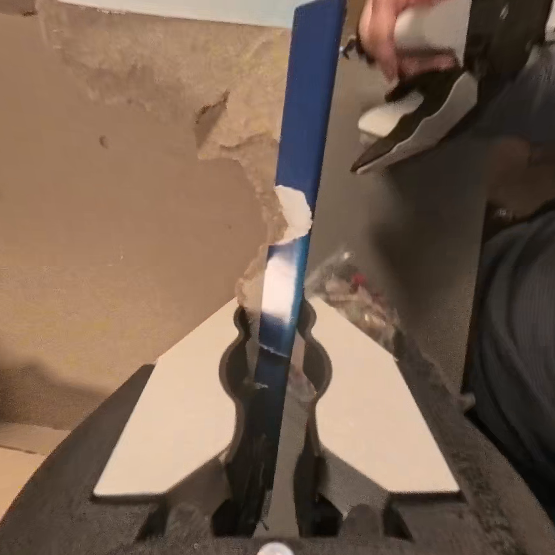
Prompt: Of the torn box located at (306, 133) and the spot at pixel (514, 136), which has the smaller depth? Answer in a sentence.
Response: It looks like the torn box located at (306, 133) is nearer.

Prompt: Quick one: the spot at pixel (247, 309) nearer the lens than the spot at pixel (68, 94)? Write 1 for yes and 0 for no.
Response: 1

Prompt: Between the spot at pixel (257, 45) and the spot at pixel (140, 357), which is nearer the lens? Answer in a sentence.
Response: I'd say the spot at pixel (257, 45).

Prompt: The spot at pixel (13, 406) or the spot at pixel (185, 451): which one is farther away from the camera? Tell me briefly.
Response: the spot at pixel (13, 406)

